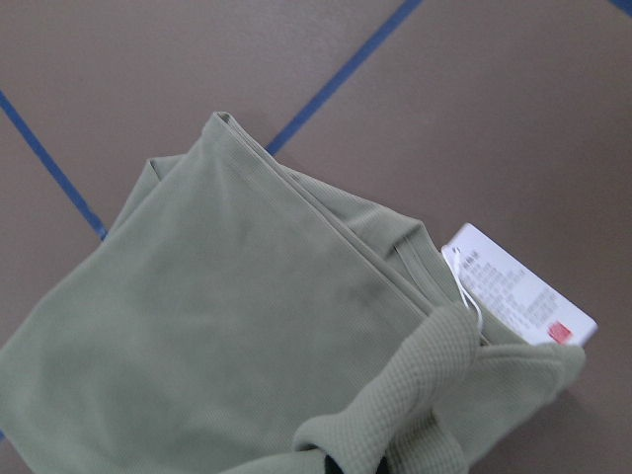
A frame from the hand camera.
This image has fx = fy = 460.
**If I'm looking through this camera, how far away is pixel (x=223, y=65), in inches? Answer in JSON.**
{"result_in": 14.9}

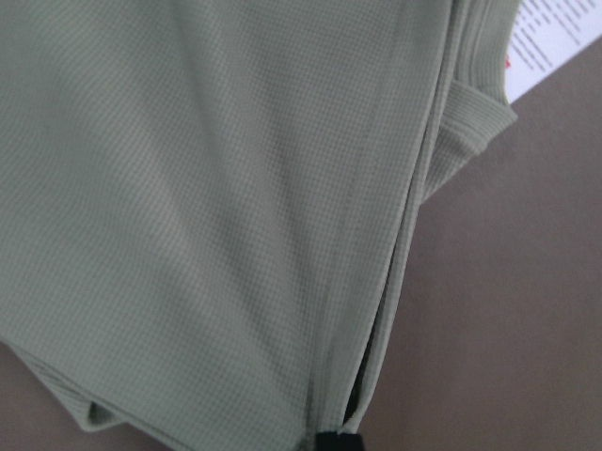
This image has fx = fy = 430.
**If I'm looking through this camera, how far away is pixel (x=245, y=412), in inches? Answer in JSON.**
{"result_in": 6.3}

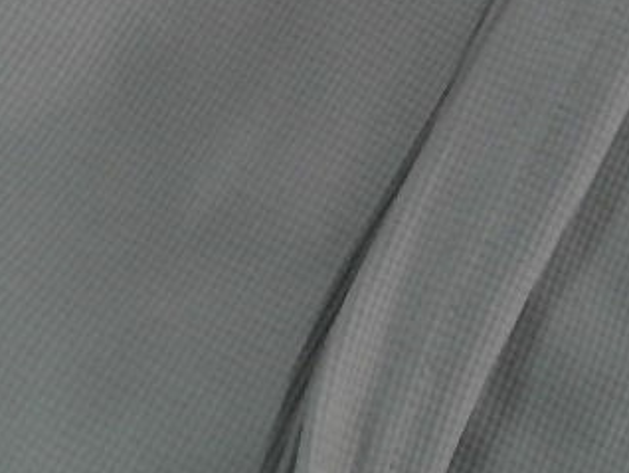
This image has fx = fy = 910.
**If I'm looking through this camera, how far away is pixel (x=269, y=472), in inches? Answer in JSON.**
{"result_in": 7.6}

